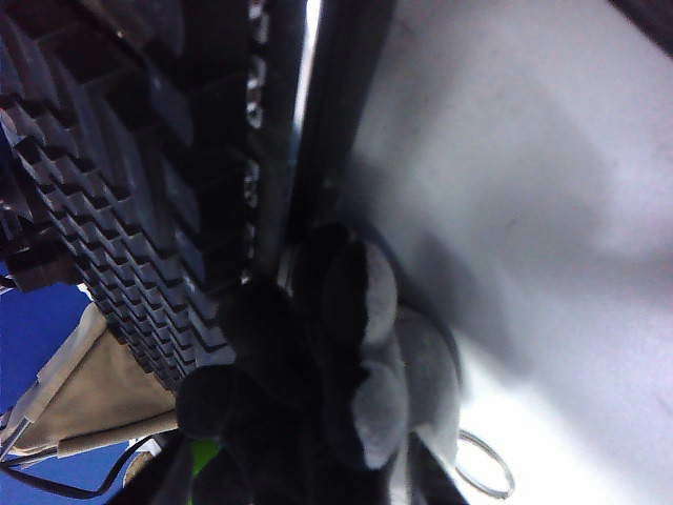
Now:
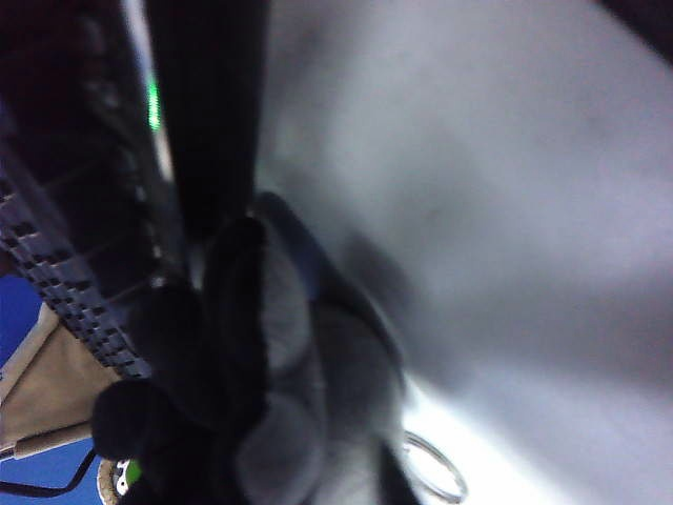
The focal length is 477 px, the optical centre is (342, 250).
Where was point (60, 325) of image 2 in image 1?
[107, 331]
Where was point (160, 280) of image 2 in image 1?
[246, 279]
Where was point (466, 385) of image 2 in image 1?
[524, 378]
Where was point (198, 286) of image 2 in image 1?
[281, 284]
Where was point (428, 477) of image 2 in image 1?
[475, 476]
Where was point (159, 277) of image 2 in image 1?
[246, 276]
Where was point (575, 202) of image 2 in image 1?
[640, 210]
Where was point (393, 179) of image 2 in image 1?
[475, 192]
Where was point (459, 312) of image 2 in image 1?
[524, 309]
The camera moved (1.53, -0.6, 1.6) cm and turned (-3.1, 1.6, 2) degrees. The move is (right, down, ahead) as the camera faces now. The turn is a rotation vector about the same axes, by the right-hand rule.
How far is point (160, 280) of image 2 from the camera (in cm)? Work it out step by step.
Same point in image 1: (246, 279)
Lens distortion: small
With the camera's turn undone = (246, 279) rotated by (3.1, -1.6, -2) degrees = (233, 257)
Parallax in x = 233 - 160 = 73 px
Pixels from centre = 233 - 342 = -109 px
Depth = (focal length * move right - pixels from centre * move ahead) / parallax = (477 * 1.53 - (-109) * 1.6) / 73 = (729.81 - (-174.4)) / 73 = 904.21 / 73 = 12.4 cm
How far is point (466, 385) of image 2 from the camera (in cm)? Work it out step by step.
Same point in image 1: (524, 378)
Lens distortion: small
With the camera's turn undone = (524, 378) rotated by (3.1, -1.6, -2) degrees = (511, 344)
Parallax in x = 511 - 466 = 45 px
Pixels from centre = 511 - 342 = 169 px
Depth = (focal length * move right - pixels from centre * move ahead) / parallax = (477 * 1.53 - 169 * 1.6) / 45 = (729.81 - 270.4) / 45 = 459.41 / 45 = 10.2 cm
